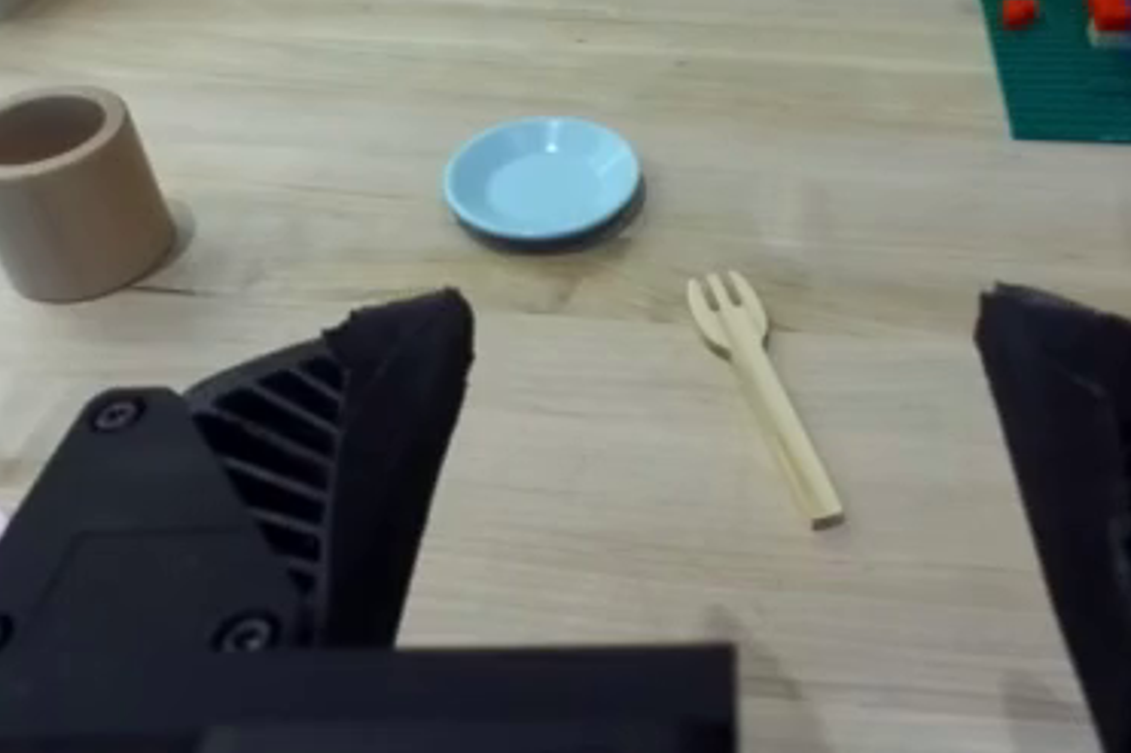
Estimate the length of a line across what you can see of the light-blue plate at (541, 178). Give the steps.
Real span ~ 8.1 cm
Edge pixels: (443, 184), (644, 184)
Span in the image = 644 - 443 = 201 px
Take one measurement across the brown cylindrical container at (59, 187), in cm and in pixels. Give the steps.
Real span ~ 8.0 cm
Edge pixels: (16, 96), (115, 292)
Span in the image = sqrt((115 - 16)**2 + (292 - 96)**2) = 220 px
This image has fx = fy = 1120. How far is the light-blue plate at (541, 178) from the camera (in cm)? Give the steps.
Depth = focal length * real span / span in the image = 1120 * 8.1 / 201 = 45.1 cm
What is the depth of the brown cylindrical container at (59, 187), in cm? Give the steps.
Depth = focal length * real span / span in the image = 1120 * 8.0 / 220 = 40.7 cm
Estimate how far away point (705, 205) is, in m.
0.454
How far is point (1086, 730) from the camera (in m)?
0.290
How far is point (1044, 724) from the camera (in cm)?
29.1
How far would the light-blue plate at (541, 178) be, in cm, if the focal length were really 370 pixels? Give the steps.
Depth = focal length * real span / span in the image = 370 * 8.1 / 201 = 14.9 cm
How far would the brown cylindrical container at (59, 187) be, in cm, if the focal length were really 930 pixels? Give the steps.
Depth = focal length * real span / span in the image = 930 * 8.0 / 220 = 33.8 cm
